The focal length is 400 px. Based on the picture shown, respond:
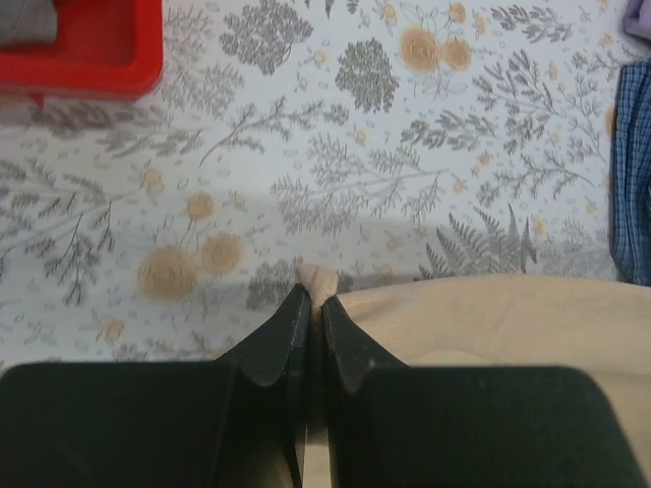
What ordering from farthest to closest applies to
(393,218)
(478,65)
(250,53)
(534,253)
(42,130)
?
(534,253) → (478,65) → (393,218) → (250,53) → (42,130)

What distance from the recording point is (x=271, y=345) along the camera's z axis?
0.09 metres

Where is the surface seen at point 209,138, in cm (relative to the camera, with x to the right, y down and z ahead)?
(-8.1, -8.1, 29.7)

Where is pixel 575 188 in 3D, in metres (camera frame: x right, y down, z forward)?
(0.276, -0.063, 0.423)

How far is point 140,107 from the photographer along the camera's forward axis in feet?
0.92

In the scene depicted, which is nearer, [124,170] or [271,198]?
[124,170]

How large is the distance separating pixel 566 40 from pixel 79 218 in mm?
487

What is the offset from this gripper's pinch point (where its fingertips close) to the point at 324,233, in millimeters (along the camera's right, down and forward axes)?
(8, -30, 180)

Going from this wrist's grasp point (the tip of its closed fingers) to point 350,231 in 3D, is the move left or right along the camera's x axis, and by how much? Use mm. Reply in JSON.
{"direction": "right", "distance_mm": 29}

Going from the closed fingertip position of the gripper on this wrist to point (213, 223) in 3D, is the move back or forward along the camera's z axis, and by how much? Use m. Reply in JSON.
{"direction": "forward", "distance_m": 0.150}

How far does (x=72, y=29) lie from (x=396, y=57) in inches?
9.72

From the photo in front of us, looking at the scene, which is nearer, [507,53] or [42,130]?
[42,130]

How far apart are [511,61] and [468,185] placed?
0.14 meters

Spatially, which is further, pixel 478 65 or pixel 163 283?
pixel 478 65

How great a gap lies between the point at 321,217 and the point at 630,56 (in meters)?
0.41

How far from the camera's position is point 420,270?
36.1 cm

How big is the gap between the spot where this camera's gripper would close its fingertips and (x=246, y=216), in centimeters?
17.2

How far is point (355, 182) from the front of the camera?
337 millimetres

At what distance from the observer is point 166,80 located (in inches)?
11.24

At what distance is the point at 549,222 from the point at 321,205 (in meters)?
0.25

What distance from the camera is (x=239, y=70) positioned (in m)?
0.30

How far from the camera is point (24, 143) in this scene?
0.26 metres

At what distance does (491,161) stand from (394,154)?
0.11 metres

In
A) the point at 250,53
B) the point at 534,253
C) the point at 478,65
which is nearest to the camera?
the point at 250,53

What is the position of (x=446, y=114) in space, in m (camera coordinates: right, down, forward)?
(0.118, -0.123, 0.365)

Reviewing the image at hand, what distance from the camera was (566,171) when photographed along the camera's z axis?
0.42 m

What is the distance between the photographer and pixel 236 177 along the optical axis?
0.30m
